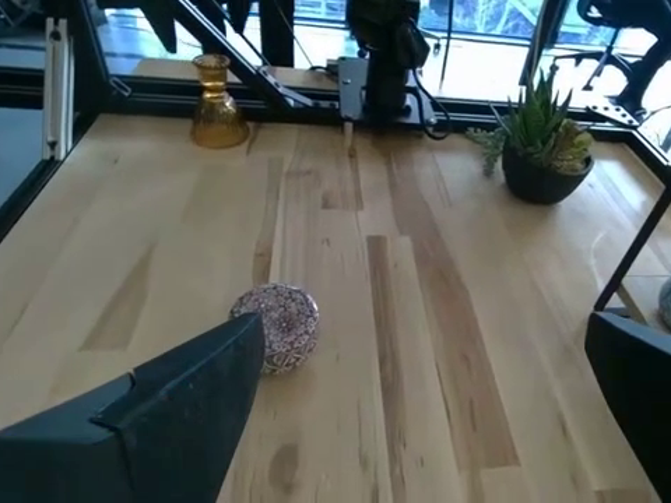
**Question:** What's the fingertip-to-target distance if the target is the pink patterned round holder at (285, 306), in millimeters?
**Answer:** 232

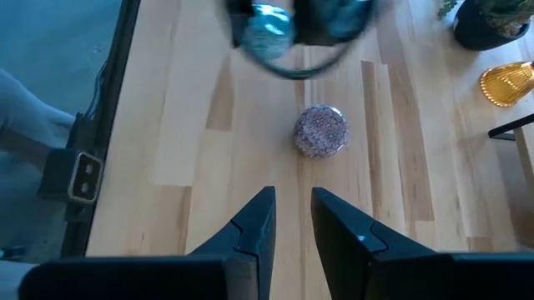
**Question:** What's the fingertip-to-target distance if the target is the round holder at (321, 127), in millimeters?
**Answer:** 214

